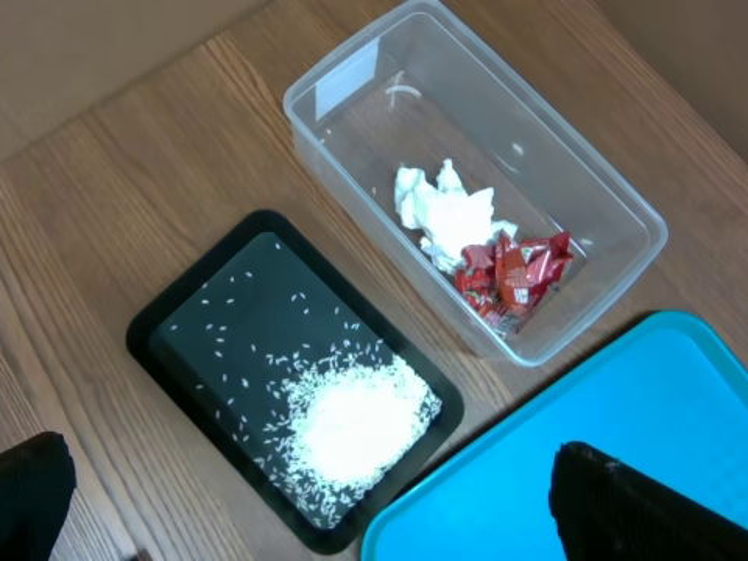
Q1. In this image, is the black tray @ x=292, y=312 less than 20 centimetres from the tips of the fingers?
A1. No

